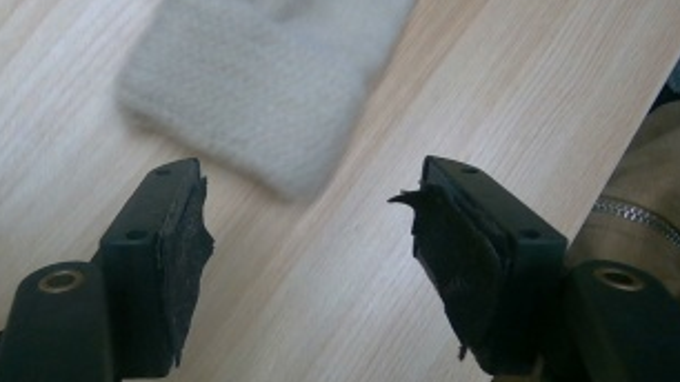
Teleop here, how wide is the cuff so I can set the jaws?
52 mm
Looking at this photo, what's the depth of the cuff?
161 mm
I'd like the real length of the cuff, please.
82 mm
